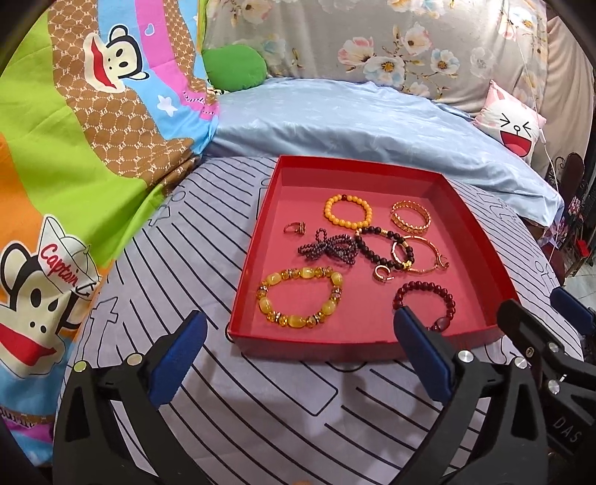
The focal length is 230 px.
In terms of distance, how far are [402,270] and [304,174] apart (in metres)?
0.185

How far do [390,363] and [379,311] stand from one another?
1.90 inches

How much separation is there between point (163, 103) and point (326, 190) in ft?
1.294

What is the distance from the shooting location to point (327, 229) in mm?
258

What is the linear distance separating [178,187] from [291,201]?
19.6 cm

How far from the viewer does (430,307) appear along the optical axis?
0.184 m

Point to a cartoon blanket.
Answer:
(56, 168)

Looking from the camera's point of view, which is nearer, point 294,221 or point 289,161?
point 294,221

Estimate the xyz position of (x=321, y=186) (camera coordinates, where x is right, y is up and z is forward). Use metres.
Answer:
(0.033, 0.080, 0.319)

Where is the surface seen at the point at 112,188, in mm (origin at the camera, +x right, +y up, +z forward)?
(-276, 81, 251)

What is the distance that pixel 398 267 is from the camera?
21.2cm

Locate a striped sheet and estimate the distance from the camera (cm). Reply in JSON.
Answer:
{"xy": [261, 410], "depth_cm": 12.9}

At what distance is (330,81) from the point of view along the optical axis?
0.913 metres

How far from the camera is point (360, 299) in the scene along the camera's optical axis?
0.195 meters

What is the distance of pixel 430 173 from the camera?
0.932 ft

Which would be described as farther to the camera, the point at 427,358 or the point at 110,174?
the point at 110,174

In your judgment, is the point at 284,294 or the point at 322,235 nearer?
the point at 284,294

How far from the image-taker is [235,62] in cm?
76.2

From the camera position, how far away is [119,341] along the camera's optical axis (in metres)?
0.149
